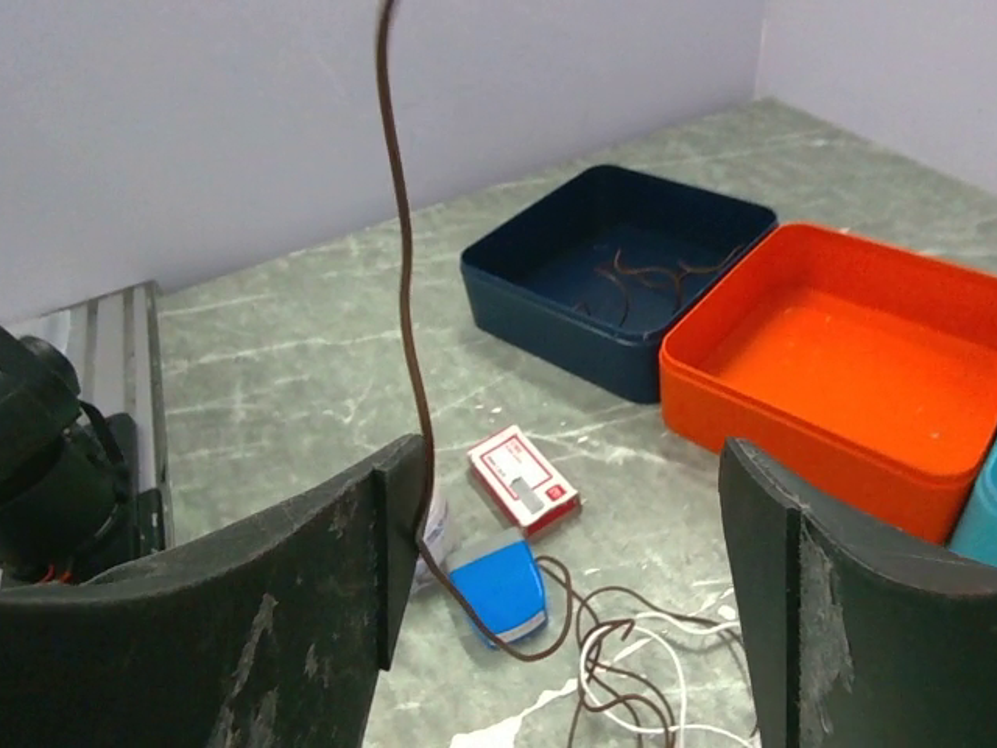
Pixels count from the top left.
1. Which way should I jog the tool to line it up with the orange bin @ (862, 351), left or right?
right
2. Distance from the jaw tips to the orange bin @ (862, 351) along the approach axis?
about 235 mm
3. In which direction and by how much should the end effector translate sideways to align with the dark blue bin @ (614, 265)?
right: 17 mm
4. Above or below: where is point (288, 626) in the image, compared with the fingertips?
below
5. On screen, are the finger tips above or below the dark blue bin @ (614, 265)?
below
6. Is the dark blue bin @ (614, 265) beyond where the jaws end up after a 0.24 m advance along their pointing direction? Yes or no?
yes
